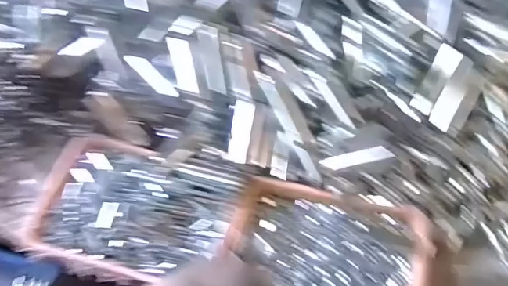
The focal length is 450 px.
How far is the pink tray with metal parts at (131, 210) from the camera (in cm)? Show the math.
Edges: (38, 191), (226, 231)
Actual size ~ 20.3 cm
Size in pixels = sqrt((226 - 38)**2 + (231 - 191)**2) = 192 px
Distance = focal length * actual size / size in pixels = 450 * 20.3 / 192 = 47.6 cm
